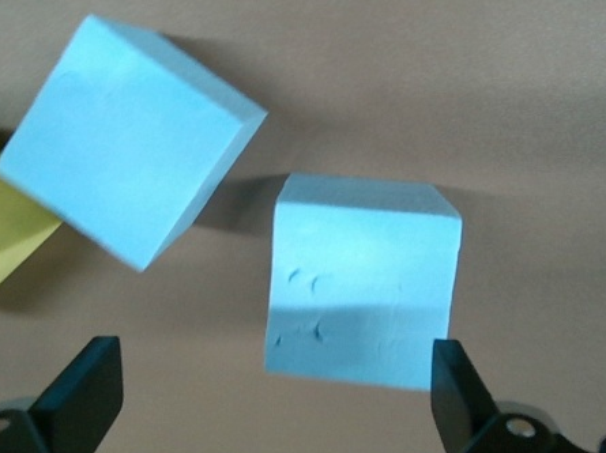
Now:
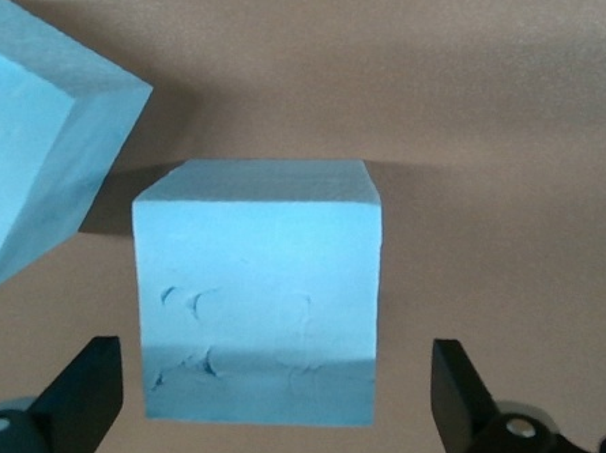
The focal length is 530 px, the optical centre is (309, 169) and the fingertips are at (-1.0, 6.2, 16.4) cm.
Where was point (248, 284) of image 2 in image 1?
[355, 272]
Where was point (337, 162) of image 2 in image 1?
[412, 184]
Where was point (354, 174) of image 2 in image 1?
[431, 195]
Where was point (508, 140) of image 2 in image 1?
[550, 177]
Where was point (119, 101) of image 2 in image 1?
[252, 124]
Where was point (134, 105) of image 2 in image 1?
[255, 127]
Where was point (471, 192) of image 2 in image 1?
[517, 217]
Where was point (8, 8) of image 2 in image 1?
[167, 44]
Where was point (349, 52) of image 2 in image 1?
[427, 97]
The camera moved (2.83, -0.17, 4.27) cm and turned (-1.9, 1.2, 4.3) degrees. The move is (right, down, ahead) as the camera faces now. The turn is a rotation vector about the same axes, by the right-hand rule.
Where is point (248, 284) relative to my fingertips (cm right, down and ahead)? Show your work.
Same point in image 1: (355, 272)
Lens distortion: small
Without the rotation = (355, 272) rotated by (1.9, -1.2, -4.3) degrees = (350, 250)
Parallax in x = 350 - 248 = 102 px
Pixels from centre = 350 - 309 = 41 px
Depth = (focal length * move right - pixels from centre * move ahead) / parallax = (530 * 2.83 - 41 * 4.27) / 102 = (1499.9 - 175.07) / 102 = 1324.83 / 102 = 13.0 cm
Right of the camera = (x - centre x) * depth / focal length = (248 - 309) * 13.0 / 530 = -1.5 cm
Down from the camera = (y - centre y) * depth / focal length = (284 - 169) * 13.0 / 530 = 2.8 cm
From the fingertips = (right, down, depth) - fingertips = (-1.5, 2.8, 13.0) - (-1.0, 6.2, 16.4) = (-0.5, -3.4, -3.4) cm
If I closed now, would that point be between the fingertips? no
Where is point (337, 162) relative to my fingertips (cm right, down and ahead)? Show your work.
Same point in image 1: (412, 184)
Lens distortion: small
Without the rotation = (412, 184) rotated by (1.9, -1.2, -4.3) degrees = (401, 159)
Parallax in x = 401 - 337 = 64 px
Pixels from centre = 401 - 309 = 92 px
Depth = (focal length * move right - pixels from centre * move ahead) / parallax = (530 * 2.83 - 92 * 4.27) / 64 = (1499.9 - 392.84) / 64 = 1107.06 / 64 = 17.3 cm
Right of the camera = (x - centre x) * depth / focal length = (337 - 309) * 17.3 / 530 = 0.9 cm
Down from the camera = (y - centre y) * depth / focal length = (162 - 169) * 17.3 / 530 = -0.2 cm
From the fingertips = (right, down, depth) - fingertips = (0.9, -0.2, 17.3) - (-1.0, 6.2, 16.4) = (1.9, -6.4, 0.9) cm
If I closed now, would that point be between the fingertips? no
